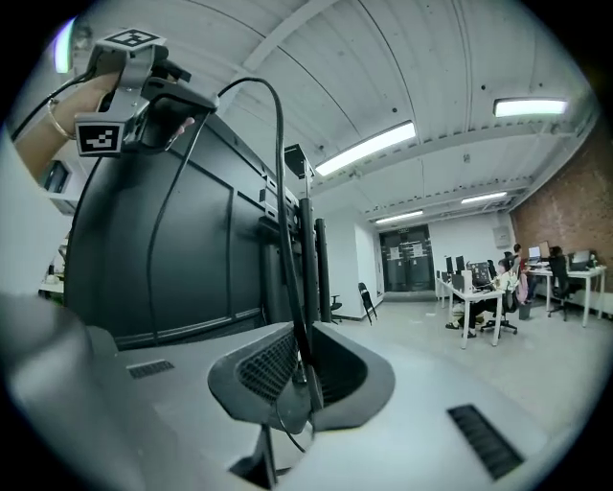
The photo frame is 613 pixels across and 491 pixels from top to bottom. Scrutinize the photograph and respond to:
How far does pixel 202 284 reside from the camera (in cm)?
24.2

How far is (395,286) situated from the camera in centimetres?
480.6

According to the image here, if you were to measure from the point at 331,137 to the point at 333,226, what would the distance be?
243.4 centimetres

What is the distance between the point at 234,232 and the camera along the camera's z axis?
0.34 metres

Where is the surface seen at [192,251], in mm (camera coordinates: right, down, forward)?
(-214, 5, 233)

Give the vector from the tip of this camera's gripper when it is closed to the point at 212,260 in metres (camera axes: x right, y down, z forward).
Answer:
(-0.189, -0.029, 0.165)

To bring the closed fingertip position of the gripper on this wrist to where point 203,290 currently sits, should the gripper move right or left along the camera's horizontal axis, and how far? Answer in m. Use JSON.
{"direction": "left", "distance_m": 0.192}

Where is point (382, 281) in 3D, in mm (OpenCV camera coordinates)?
(2972, 1248, 5065)

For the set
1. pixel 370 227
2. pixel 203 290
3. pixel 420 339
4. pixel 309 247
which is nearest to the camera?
pixel 203 290

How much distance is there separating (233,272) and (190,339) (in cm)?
16.8

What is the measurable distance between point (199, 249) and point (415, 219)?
559.3 centimetres

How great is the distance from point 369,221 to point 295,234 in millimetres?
4604

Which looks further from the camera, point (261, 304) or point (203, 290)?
point (261, 304)

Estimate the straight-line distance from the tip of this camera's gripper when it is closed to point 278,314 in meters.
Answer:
0.34

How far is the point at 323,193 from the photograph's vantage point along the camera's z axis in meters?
2.62

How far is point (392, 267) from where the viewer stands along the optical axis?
195.22 inches

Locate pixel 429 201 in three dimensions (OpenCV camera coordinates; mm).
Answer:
(3172, -1204, 2898)

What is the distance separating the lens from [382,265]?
5.20 metres

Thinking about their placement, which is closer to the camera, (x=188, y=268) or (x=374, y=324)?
(x=188, y=268)

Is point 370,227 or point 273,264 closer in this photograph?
point 273,264

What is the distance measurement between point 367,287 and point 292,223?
3.75m

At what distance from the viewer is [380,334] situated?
88.41 inches

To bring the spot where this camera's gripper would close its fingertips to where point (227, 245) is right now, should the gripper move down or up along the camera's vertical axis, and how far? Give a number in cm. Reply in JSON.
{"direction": "up", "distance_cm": 6.0}

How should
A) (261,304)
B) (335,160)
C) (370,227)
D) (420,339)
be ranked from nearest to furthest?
1. (261,304)
2. (335,160)
3. (420,339)
4. (370,227)

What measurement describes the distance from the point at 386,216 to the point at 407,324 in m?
2.90

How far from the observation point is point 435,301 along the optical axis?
3575 mm

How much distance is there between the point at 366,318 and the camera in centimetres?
316.1
